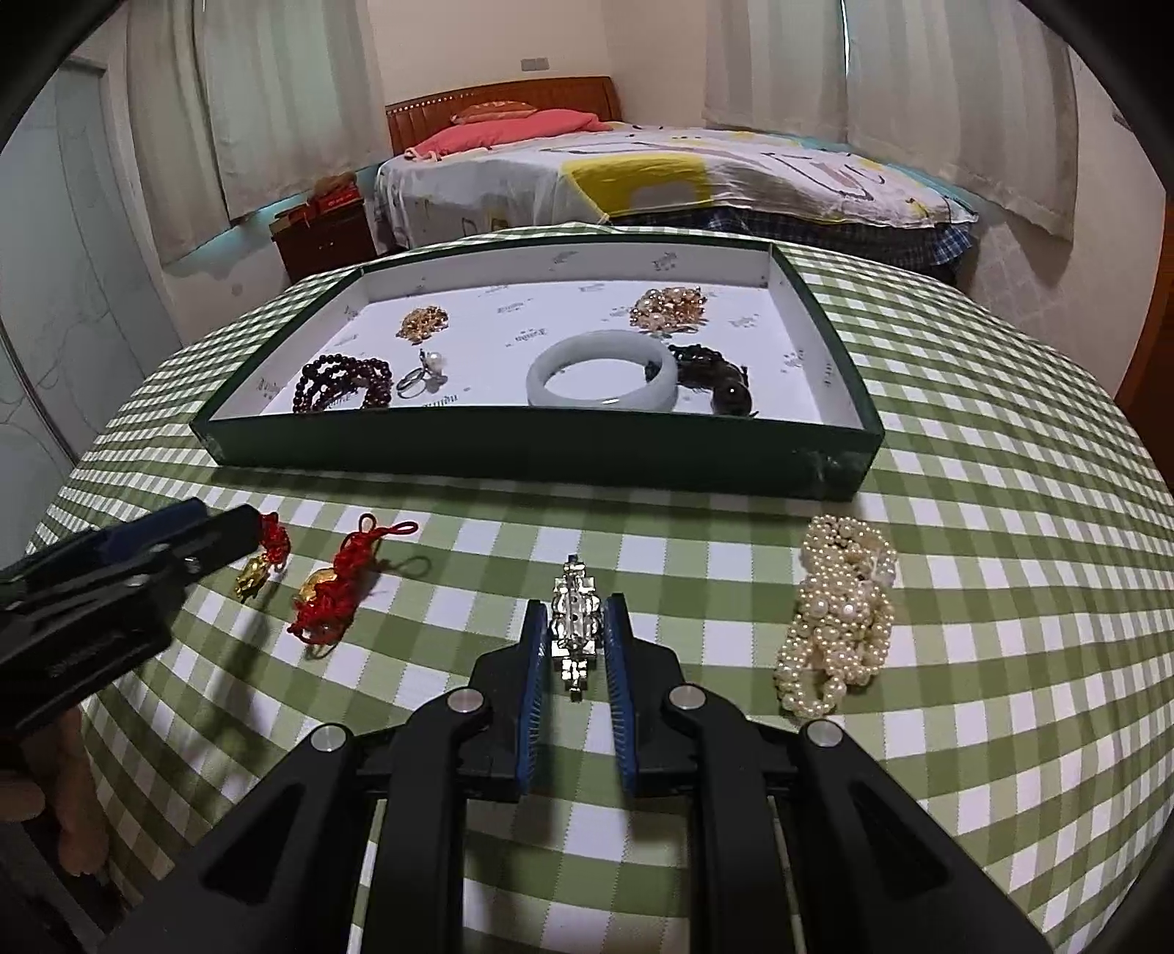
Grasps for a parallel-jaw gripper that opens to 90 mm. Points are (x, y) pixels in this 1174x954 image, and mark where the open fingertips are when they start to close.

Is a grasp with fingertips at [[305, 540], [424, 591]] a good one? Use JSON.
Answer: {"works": true}

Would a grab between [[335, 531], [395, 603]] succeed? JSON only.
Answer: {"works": true}

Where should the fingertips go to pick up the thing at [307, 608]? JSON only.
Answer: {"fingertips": [[326, 542], [381, 619]]}

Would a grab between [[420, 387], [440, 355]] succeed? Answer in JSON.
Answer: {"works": true}

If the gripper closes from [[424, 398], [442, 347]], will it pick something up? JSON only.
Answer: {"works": true}

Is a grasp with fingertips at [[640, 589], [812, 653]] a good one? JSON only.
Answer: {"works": false, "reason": "finger_hits_object"}

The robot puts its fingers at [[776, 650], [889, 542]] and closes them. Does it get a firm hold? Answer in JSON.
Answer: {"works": false, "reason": "slips"}

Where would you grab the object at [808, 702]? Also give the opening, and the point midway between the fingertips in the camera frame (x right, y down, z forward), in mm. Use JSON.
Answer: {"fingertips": [[761, 586], [914, 630]], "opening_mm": 55, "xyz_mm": [81, 32, 115]}

